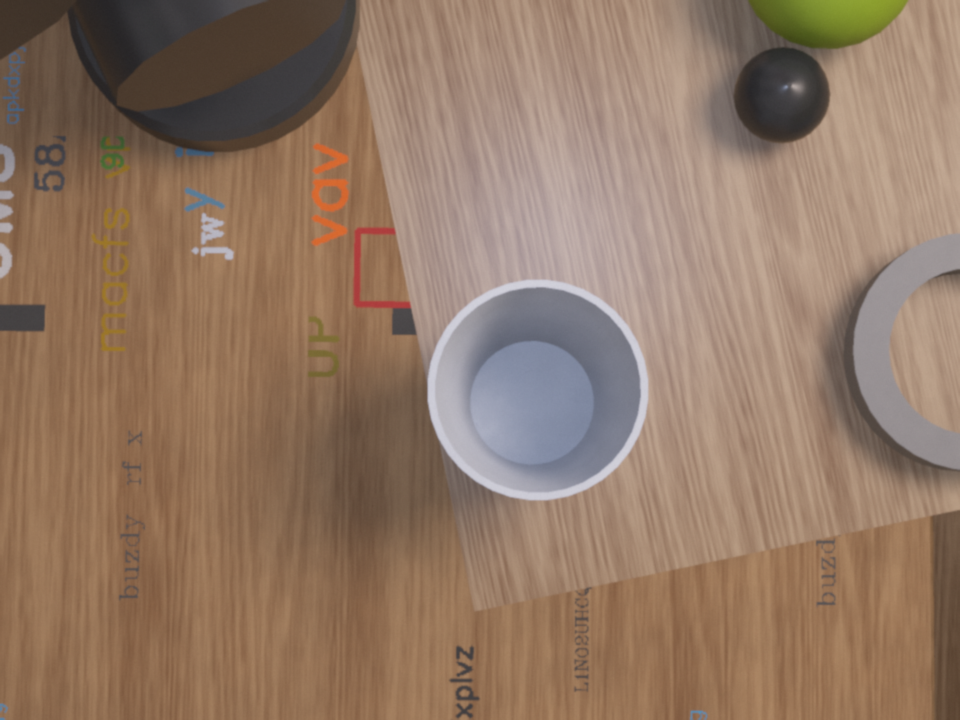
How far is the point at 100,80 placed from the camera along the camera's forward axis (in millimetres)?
864

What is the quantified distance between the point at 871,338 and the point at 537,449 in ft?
0.527

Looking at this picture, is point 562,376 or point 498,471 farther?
point 562,376

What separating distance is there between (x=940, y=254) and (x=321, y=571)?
319 mm

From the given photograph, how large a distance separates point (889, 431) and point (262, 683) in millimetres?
309

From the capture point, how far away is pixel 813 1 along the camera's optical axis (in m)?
0.834

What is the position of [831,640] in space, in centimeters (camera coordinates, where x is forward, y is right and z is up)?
(87.8, 16.2, -13.0)

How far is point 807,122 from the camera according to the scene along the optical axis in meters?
0.861

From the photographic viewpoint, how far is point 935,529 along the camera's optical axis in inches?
69.34

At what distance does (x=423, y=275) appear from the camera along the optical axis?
0.891 metres

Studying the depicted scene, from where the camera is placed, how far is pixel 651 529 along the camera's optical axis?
2.893 ft

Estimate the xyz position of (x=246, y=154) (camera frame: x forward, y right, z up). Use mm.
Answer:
(896, -110, 97)

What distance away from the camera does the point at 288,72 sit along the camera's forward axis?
0.863 m

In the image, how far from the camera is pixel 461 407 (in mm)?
853

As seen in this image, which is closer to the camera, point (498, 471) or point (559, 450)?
point (498, 471)

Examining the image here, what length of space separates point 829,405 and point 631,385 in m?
0.134

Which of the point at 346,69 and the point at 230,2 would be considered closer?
the point at 230,2
